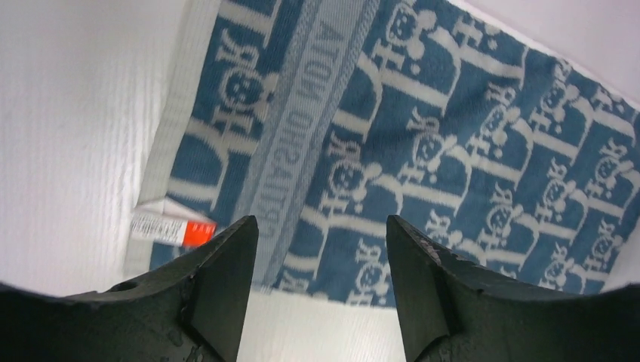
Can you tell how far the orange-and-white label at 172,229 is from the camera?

212mm

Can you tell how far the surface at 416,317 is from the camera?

100mm

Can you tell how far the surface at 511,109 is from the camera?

269mm

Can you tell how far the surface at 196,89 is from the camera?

194mm

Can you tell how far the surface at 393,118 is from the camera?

239mm

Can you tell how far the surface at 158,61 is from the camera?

184mm

